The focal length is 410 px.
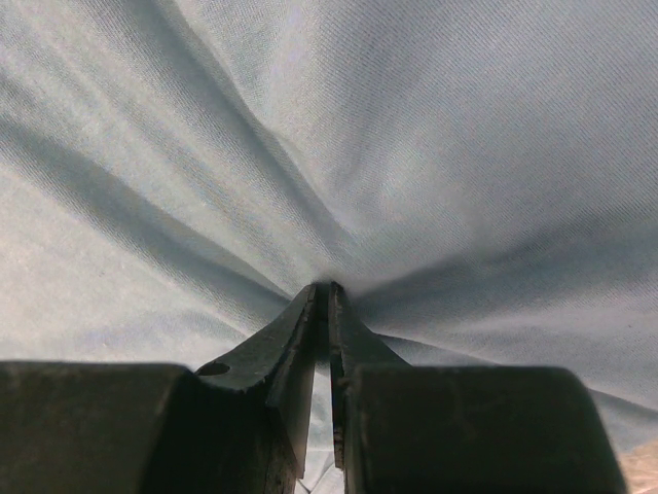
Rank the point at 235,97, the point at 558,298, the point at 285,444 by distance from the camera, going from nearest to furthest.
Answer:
the point at 285,444 < the point at 235,97 < the point at 558,298

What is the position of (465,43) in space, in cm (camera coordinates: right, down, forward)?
(3.1, -4.8, 9.7)

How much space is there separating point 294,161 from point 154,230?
6.3 centimetres

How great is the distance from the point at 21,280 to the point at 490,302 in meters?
0.20

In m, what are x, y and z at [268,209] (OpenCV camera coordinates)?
(-0.023, -0.012, 0.134)

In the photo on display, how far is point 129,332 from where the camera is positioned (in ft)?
0.62

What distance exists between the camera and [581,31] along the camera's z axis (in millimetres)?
91

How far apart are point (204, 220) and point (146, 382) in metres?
0.11

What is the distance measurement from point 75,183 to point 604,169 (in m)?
0.17

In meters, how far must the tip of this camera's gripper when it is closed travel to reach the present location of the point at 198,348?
0.08

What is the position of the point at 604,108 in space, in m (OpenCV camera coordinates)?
(0.066, -0.034, 0.100)

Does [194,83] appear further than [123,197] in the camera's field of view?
No

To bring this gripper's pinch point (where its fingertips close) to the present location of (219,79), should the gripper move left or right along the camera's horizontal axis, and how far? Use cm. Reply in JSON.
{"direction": "left", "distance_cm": 2.7}

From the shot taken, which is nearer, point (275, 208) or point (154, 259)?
point (275, 208)

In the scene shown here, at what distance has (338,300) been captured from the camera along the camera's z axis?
13.1cm

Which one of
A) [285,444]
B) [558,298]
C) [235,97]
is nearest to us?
[285,444]

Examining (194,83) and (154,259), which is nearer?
(194,83)

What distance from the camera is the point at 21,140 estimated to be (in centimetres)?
13.5

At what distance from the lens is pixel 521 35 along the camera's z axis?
0.308ft

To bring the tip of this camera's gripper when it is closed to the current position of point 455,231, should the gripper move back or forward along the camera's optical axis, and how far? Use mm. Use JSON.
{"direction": "back", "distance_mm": 22}

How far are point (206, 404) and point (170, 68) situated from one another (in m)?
0.10

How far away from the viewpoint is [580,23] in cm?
9.0

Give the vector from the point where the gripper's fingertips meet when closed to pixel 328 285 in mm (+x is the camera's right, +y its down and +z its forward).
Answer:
(2, -3, 1)

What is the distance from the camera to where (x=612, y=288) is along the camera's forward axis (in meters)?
0.13

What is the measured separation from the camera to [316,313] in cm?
14.2

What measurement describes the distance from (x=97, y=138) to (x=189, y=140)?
0.03m

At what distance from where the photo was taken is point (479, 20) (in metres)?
0.09
